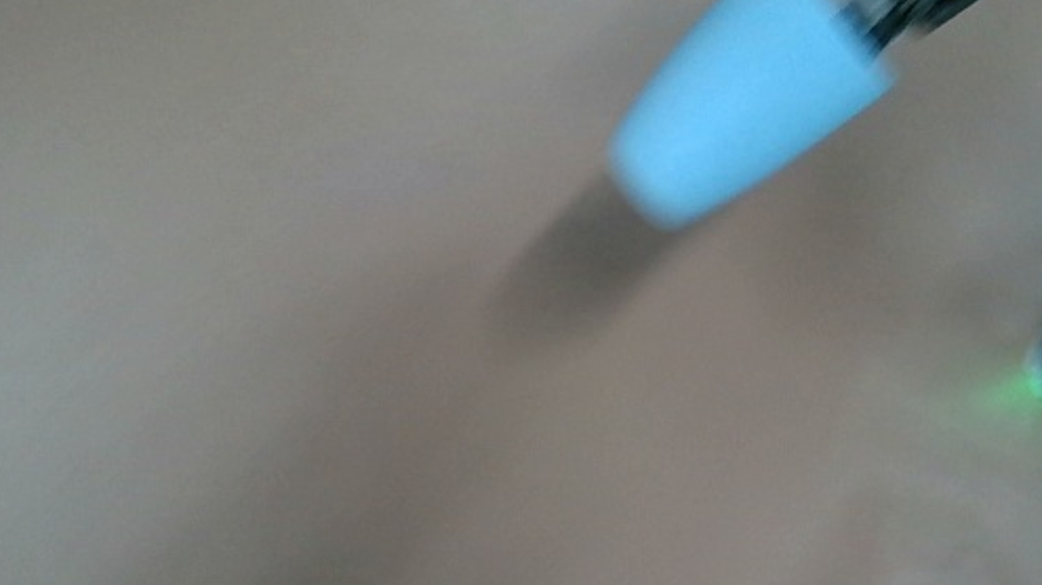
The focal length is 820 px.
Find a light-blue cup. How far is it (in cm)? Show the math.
Pixel: (777, 68)
Edges: (688, 34), (782, 166)
Span in the image = √((782 - 688)² + (166 - 34)²) = 162 px
True span ≈ 8.4 cm
Distance = focal length · true span / span in the image = 820 · 8.4 / 162 = 42.5 cm
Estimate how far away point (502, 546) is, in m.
0.532
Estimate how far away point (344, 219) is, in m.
0.497
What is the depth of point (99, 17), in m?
0.434
